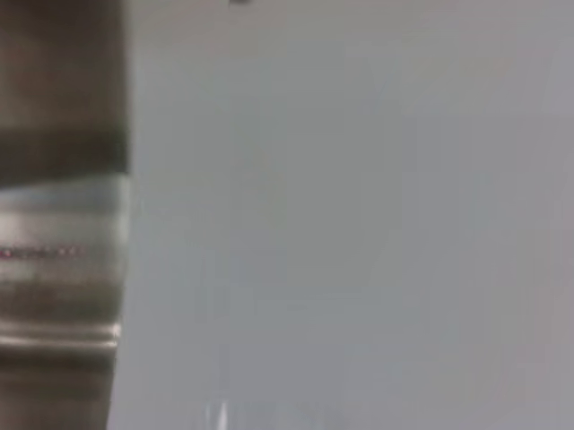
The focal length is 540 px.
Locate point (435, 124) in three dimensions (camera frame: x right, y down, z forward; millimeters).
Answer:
(117, -75, 447)

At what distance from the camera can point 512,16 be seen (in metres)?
0.44

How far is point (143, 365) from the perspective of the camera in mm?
403

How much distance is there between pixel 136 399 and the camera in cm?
38.8

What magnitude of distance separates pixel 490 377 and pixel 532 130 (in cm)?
19.9

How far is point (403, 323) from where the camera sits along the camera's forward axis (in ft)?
1.34

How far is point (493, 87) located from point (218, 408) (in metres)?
0.33

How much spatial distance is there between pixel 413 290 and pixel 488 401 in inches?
3.54

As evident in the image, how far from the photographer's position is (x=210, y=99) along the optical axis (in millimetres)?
435

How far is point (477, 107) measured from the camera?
0.44 meters

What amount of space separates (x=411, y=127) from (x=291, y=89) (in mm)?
103

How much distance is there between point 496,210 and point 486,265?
0.149 feet

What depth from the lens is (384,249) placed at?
16.33 inches

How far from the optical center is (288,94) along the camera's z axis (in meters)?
0.44

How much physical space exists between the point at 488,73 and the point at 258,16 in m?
0.19

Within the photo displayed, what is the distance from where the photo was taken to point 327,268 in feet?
1.36

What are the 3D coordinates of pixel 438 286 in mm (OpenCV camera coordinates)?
(108, 52, 405)

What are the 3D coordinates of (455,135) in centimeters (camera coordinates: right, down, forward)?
(13.2, -6.6, 44.5)
